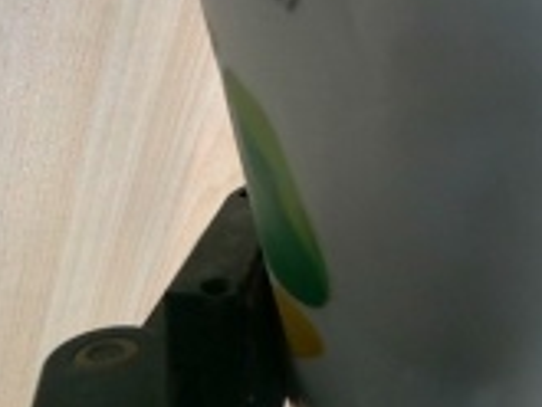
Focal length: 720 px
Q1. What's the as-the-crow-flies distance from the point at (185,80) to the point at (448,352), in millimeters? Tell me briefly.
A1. It's about 177mm.

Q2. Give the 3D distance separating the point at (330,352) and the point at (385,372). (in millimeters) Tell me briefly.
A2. Straight line: 7mm.

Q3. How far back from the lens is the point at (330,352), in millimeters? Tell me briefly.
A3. 74mm, roughly.

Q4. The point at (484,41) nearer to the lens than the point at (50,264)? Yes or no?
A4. Yes.

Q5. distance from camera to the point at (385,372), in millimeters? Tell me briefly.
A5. It's 69mm away.

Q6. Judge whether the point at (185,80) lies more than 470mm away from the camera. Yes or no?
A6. No.

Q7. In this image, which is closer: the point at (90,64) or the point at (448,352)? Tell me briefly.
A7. The point at (448,352) is nearer the lens.

